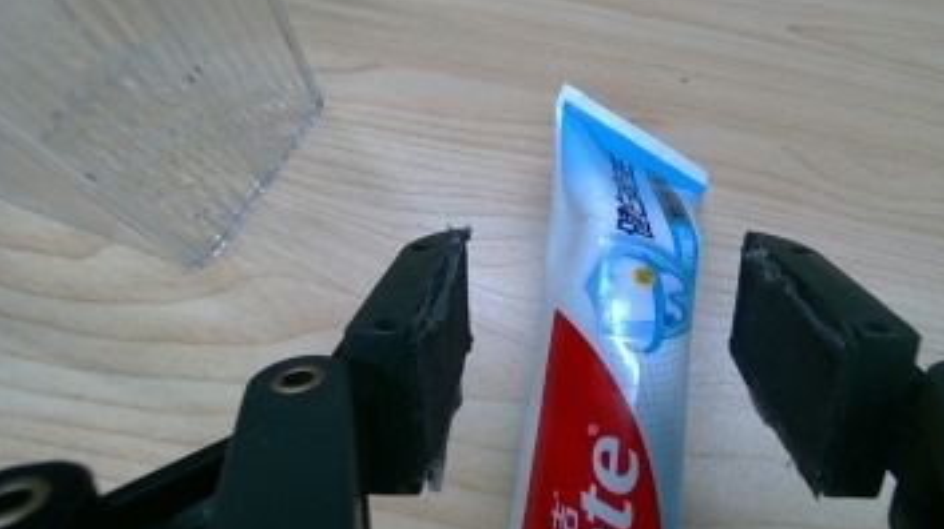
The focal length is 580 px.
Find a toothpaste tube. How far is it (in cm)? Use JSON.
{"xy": [597, 503], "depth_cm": 11.5}
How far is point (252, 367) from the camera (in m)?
0.172
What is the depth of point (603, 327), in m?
0.134
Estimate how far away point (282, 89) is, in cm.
19.3
